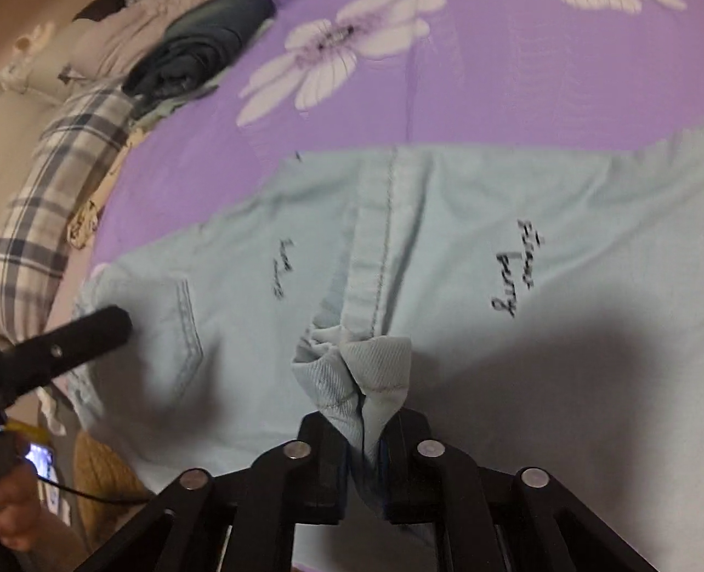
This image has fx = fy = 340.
> Estimate the real-world distance between the surface at (173, 57) and the surface at (579, 407).
552 mm.
> Estimate the real-world distance between the surface at (174, 180) and the surface at (166, 296).
183 mm.
> Estimate the real-world distance between the surface at (129, 459) and the surface at (298, 390).
153 mm.
> How much distance separates the camera from the surface at (173, 57)?
347 mm.
> What's the camera depth reading for the surface at (579, 407)?
86 mm.
> Quick one: depth of the surface at (298, 390)?
142 mm.
